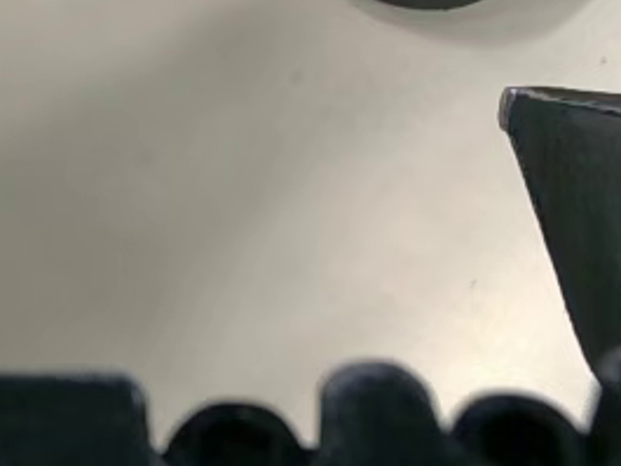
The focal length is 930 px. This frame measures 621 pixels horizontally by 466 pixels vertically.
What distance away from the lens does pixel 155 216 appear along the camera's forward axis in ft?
0.588

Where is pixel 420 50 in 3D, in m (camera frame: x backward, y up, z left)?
(-0.202, 0.040, -0.024)

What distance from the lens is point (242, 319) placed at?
17.4 centimetres

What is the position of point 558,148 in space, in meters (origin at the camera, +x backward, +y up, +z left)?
(-0.098, 0.009, -0.025)

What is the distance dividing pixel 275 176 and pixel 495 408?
0.432 ft

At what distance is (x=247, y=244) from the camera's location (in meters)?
0.179

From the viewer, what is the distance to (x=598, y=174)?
0.090 metres

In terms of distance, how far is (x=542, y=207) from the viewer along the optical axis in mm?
104

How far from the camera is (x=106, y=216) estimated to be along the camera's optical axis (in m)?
0.178

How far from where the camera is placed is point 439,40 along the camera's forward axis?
0.204 meters

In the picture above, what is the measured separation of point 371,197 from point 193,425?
0.439 feet

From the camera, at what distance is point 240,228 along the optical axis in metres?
0.180

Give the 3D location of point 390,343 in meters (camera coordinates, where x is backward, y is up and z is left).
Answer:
(-0.176, -0.019, -0.014)

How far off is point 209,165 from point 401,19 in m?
0.056

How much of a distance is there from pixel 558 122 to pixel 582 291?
0.054 ft

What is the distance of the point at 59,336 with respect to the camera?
0.167 meters
